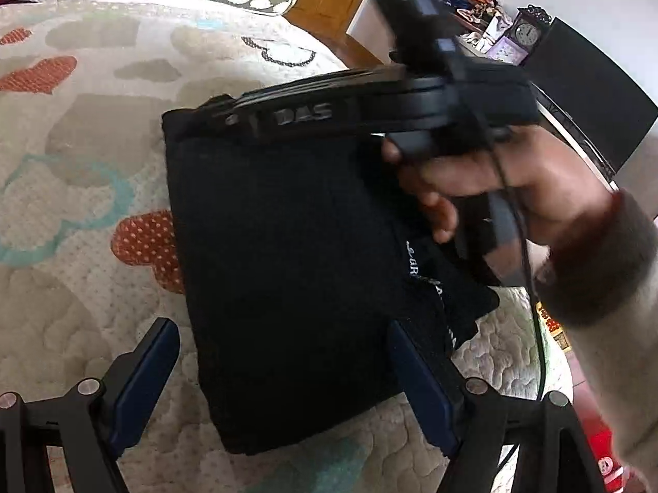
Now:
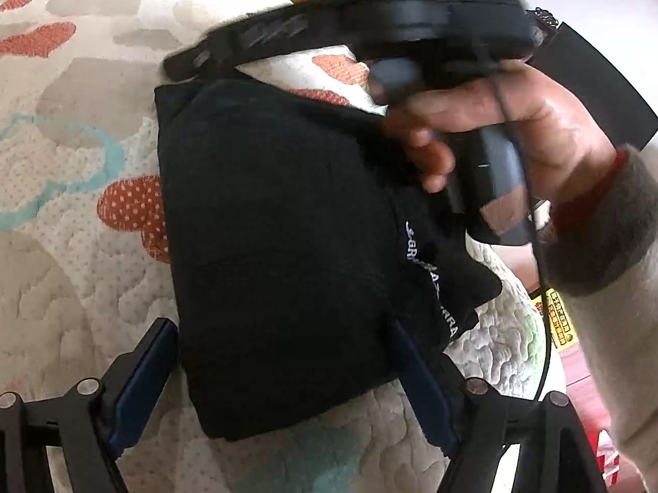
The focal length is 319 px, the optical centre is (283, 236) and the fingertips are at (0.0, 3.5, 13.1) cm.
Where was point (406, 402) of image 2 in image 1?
[407, 410]
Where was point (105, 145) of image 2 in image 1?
[113, 182]
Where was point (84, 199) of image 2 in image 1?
[98, 237]
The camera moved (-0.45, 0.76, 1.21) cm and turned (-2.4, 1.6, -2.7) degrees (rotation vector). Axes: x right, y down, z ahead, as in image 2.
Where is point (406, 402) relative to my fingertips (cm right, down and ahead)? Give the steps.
Same point in image 1: (407, 410)
Lens distortion: significant, but it mostly cancels in the depth
With the camera's turn undone = (407, 410) rotated by (2.4, -1.6, 2.7) degrees = (387, 397)
Shift in x = 387 - 406 = -19 px
Pixels from centre = 387 - 283 = 104 px
Depth = (focal length * move right - pixels from centre * move ahead) / shift = (319 * (-0.45) - 104 * 1.21) / (-19) = (-143.55 - 125.84) / (-19) = -269.39 / (-19) = 14.2 cm
Right of the camera: about 6.5 cm
Down from the camera: about 8.7 cm
Offset = (right, down, depth) - fingertips = (6.5, 8.7, 14.2) - (0.0, 3.5, 13.1) = (6.5, 5.2, 1.1) cm
Between the fingers? no
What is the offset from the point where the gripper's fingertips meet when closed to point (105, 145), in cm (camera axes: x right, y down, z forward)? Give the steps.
Same point in image 1: (113, 182)
Lens distortion: too large to triangulate
Estimated depth: about 15.8 cm
Right of the camera: about -10.2 cm
Down from the camera: about -5.2 cm
Offset = (right, down, depth) - fingertips = (-10.2, -5.2, 15.8) - (0.0, 3.5, 13.1) = (-10.2, -8.7, 2.7) cm
Between the fingers? no
